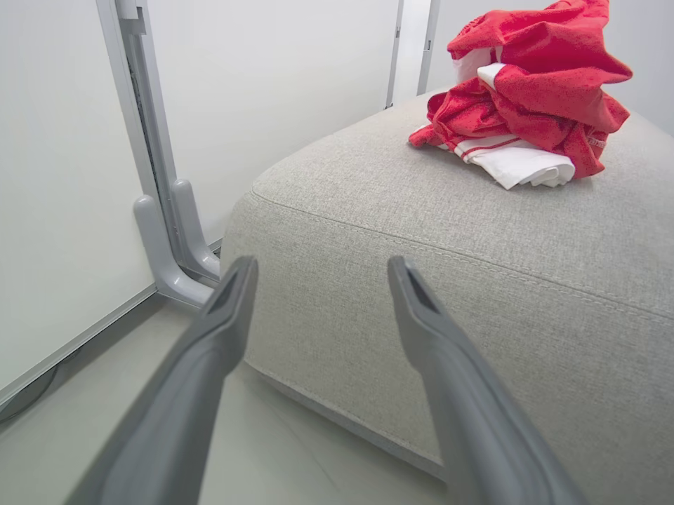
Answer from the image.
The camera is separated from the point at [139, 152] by 20.1 in.
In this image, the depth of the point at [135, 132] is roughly 19.5 in.
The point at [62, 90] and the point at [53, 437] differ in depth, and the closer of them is the point at [62, 90].
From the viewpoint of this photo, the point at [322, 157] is 15.4 in away.
